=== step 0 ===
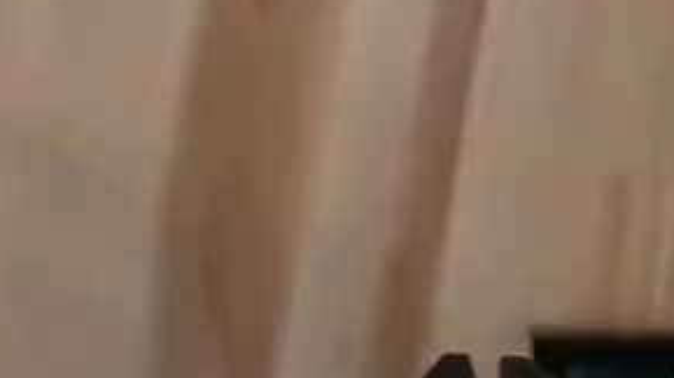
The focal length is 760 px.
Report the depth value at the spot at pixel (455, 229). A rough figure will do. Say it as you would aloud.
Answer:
two hundred thirty-five millimetres
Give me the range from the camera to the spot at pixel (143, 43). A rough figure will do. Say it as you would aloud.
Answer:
two hundred forty-one millimetres
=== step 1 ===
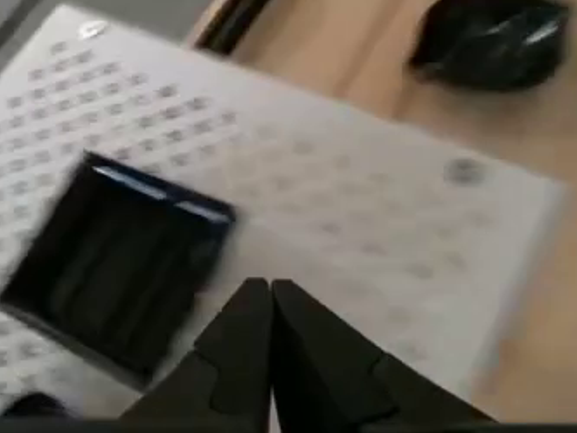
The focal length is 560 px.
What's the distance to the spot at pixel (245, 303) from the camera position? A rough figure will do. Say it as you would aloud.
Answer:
ninety-two millimetres
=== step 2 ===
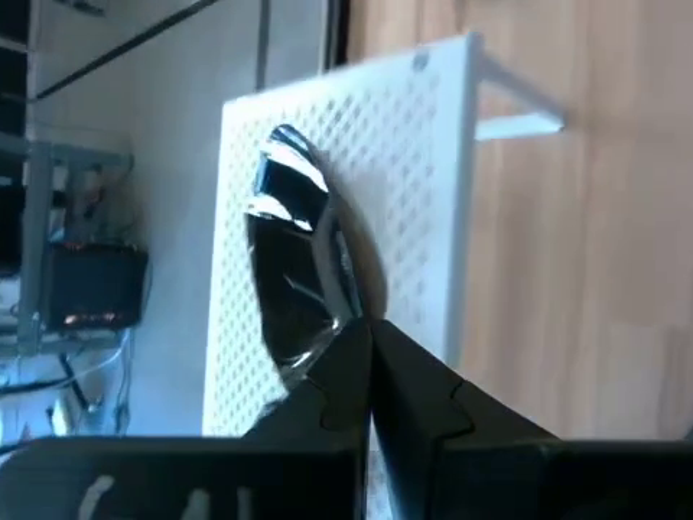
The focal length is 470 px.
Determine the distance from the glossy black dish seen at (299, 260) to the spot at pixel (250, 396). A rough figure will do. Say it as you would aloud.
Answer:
one hundred twenty-eight millimetres
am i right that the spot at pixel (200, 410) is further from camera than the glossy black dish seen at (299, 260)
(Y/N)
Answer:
Y
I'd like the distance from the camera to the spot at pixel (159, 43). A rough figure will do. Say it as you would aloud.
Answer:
two thousand six hundred thirty-four millimetres
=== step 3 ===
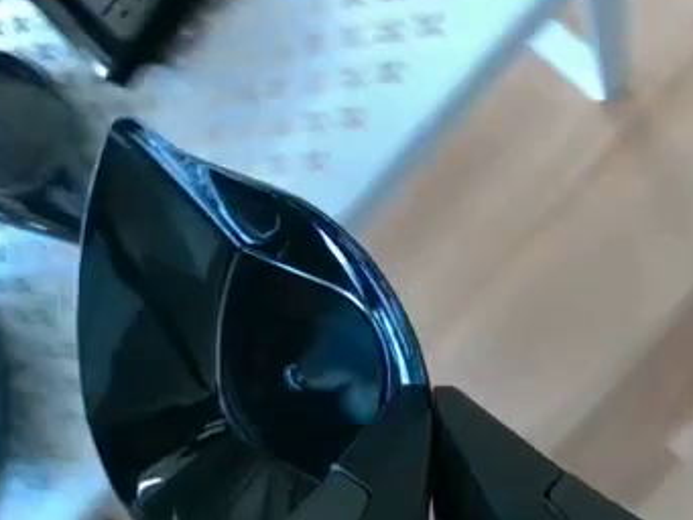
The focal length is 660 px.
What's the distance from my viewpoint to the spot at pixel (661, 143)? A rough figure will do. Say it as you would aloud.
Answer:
two hundred ninety-three millimetres
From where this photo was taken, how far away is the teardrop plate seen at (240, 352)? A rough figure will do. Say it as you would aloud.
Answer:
one hundred twenty-five millimetres
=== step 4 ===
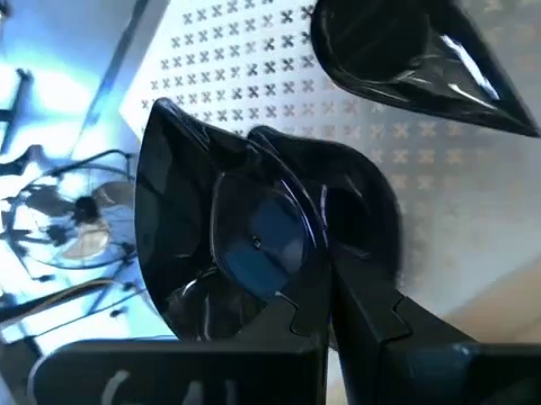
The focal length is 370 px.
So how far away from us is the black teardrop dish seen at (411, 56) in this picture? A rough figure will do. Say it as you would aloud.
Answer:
one hundred thirty-four millimetres
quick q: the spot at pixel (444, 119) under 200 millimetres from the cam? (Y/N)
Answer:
Y
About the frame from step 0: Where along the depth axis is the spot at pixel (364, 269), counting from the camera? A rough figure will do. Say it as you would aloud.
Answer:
two hundred thirty-three millimetres
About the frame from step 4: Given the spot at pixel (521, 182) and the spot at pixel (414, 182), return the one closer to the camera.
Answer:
the spot at pixel (521, 182)
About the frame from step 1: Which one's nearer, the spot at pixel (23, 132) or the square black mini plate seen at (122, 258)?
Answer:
the square black mini plate seen at (122, 258)
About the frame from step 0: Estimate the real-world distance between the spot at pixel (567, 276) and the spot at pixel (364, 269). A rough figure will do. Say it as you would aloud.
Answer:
sixty-five millimetres
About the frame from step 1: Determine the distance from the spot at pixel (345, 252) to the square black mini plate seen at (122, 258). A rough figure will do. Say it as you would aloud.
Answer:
seventy-four millimetres
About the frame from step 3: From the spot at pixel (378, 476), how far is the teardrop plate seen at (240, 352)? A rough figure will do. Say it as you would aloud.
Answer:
sixty millimetres
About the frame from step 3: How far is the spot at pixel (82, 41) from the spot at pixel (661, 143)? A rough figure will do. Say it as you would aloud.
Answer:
two hundred thirty-eight millimetres
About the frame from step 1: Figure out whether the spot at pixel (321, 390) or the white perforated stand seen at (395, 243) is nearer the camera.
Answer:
the spot at pixel (321, 390)
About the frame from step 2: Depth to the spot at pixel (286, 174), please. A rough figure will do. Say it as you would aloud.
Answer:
three hundred eight millimetres
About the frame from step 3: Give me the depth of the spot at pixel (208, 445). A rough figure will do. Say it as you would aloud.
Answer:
one hundred twenty-nine millimetres
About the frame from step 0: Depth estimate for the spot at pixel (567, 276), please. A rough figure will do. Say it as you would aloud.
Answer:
two hundred thirty-three millimetres
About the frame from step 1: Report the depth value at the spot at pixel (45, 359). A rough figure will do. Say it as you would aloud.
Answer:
one hundred eighty-six millimetres
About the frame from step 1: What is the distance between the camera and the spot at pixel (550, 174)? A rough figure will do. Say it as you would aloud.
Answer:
three hundred fifty-four millimetres
